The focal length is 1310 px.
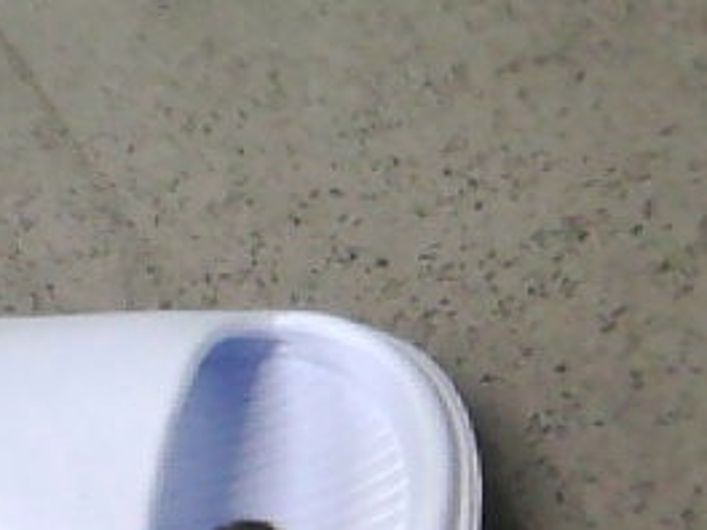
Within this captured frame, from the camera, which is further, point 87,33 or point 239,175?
point 87,33

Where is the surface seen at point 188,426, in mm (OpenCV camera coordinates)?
(-29, 29, 230)

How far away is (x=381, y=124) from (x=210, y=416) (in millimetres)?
110

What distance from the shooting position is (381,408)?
22.7 cm

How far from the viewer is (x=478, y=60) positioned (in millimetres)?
328

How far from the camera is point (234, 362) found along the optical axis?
24.7cm

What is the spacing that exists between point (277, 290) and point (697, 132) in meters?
0.10

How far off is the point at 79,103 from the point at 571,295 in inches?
7.62

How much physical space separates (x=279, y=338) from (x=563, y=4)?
130 millimetres

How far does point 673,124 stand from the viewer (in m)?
0.28

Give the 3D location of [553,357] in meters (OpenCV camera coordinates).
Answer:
(0.037, 0.017, 0.252)

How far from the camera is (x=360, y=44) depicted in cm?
35.5

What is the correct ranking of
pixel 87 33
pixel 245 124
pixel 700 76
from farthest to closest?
1. pixel 87 33
2. pixel 245 124
3. pixel 700 76

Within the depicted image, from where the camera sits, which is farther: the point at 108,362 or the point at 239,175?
the point at 239,175

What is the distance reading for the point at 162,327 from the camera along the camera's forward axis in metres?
0.24

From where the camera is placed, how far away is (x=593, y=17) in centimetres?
32.1

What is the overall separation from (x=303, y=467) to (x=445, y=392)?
0.102 feet

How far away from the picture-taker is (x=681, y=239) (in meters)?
0.26

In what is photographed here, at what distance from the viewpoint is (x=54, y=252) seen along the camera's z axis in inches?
13.51

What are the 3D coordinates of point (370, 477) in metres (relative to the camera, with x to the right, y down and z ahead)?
(0.003, 0.036, 0.220)

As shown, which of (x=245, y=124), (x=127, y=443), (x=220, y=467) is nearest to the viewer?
(x=127, y=443)

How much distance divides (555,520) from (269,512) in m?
0.05
